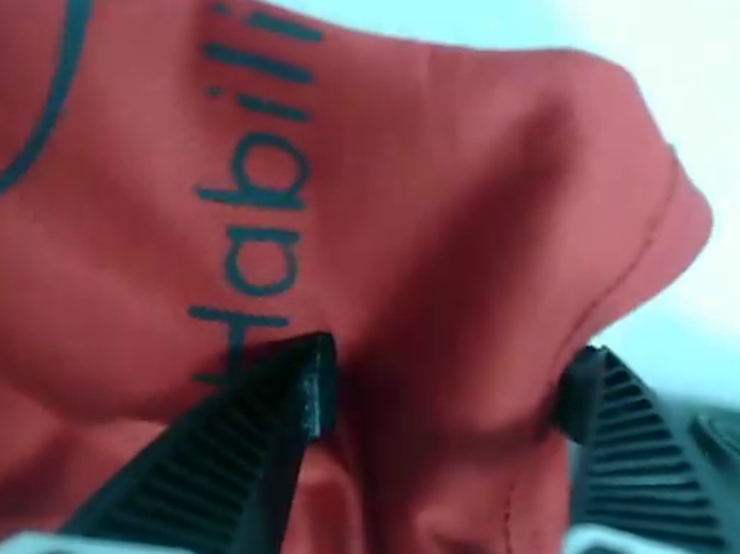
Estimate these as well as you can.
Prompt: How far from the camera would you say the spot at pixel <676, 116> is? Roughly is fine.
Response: 12cm

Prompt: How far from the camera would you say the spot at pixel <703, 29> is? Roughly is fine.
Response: 11cm

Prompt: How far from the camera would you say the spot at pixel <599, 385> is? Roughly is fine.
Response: 11cm

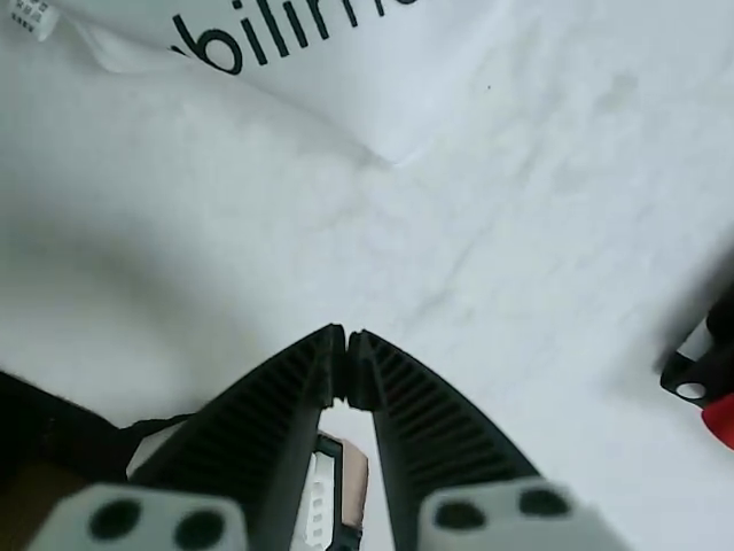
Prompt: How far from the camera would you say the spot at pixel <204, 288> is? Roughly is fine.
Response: 22cm

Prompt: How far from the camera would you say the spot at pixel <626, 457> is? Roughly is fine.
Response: 26cm

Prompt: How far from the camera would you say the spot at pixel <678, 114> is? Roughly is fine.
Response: 19cm

